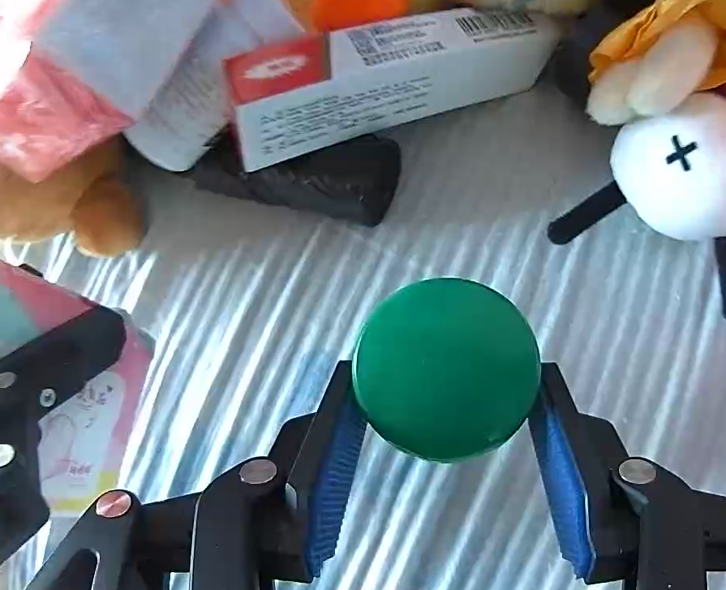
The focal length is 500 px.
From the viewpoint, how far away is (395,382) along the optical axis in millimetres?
104

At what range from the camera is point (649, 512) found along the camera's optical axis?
0.202 ft

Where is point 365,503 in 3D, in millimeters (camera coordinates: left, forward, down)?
(1, 167, 74)

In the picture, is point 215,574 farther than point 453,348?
No

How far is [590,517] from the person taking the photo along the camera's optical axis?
66 millimetres

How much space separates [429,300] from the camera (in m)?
0.108

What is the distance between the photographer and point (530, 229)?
0.188 meters

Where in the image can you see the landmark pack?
(94,40)

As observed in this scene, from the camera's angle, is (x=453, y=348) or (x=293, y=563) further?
(x=453, y=348)

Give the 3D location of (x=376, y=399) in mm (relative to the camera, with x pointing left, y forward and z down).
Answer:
(-2, 104, 22)

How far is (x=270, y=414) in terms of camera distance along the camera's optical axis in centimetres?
18.6

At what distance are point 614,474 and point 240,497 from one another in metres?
0.061

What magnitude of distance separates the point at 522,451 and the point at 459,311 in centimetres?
7.9

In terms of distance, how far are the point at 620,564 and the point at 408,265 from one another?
14.6cm

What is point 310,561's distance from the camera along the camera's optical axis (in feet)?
0.228

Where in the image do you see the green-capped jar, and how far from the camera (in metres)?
(447, 369), 0.102 metres

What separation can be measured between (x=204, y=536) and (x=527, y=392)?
0.069 metres

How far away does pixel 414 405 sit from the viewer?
102 millimetres
